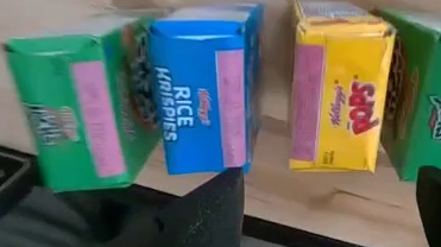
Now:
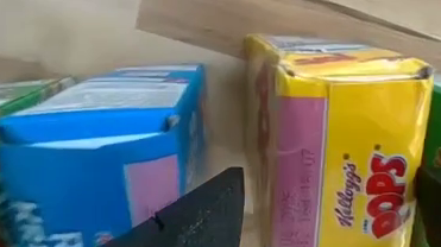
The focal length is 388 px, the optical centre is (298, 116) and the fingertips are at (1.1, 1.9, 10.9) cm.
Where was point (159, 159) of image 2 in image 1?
[234, 50]
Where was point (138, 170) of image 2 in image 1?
[222, 55]
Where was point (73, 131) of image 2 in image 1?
[189, 30]
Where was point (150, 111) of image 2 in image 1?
[230, 22]
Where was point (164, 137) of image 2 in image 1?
[237, 38]
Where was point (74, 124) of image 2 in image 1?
[190, 26]
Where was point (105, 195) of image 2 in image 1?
[204, 67]
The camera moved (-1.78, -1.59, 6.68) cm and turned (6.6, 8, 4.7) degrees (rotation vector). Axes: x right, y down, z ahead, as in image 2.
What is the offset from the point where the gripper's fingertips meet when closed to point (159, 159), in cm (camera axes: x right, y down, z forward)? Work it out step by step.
In image 1: (234, 50)
Lens distortion: small
Without the rotation = (234, 50) rotated by (-6.6, -8, -4.7) degrees = (174, 102)
Disparity in y = 102 - 159 = -57 px
Pixels from centre = 102 - 116 = -14 px
Depth = (focal length * move down - pixels from centre * move ahead) / disparity = (388 * (-1.59) - (-14) * 6.68) / (-57) = (-616.92 - (-93.52)) / (-57) = -523.4 / (-57) = 9.2 cm
Right of the camera = (x - centre x) * depth / focal length = (159 - 298) * 9.2 / 388 = -3.3 cm
Down from the camera = (y - centre y) * depth / focal length = (159 - 116) * 9.2 / 388 = 1.0 cm
From the fingertips = (right, down, depth) - fingertips = (-3.3, 1.0, 9.2) - (1.1, 1.9, 10.9) = (-4.4, -0.9, -1.7) cm
Between the fingers? maybe
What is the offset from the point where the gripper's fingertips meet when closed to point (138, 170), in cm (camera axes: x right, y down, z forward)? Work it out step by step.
In image 1: (222, 55)
Lens distortion: small
Without the rotation = (222, 55) rotated by (-6.6, -8, -4.7) degrees = (162, 108)
Disparity in y = 108 - 170 = -62 px
Pixels from centre = 108 - 116 = -8 px
Depth = (focal length * move down - pixels from centre * move ahead) / disparity = (388 * (-1.59) - (-8) * 6.68) / (-62) = (-616.92 - (-53.44)) / (-62) = -563.48 / (-62) = 9.1 cm
Right of the camera = (x - centre x) * depth / focal length = (138 - 298) * 9.1 / 388 = -3.8 cm
Down from the camera = (y - centre y) * depth / focal length = (170 - 116) * 9.1 / 388 = 1.3 cm
From the fingertips = (right, down, depth) - fingertips = (-3.8, 1.3, 9.1) - (1.1, 1.9, 10.9) = (-4.9, -0.6, -1.8) cm
Between the fingers? maybe
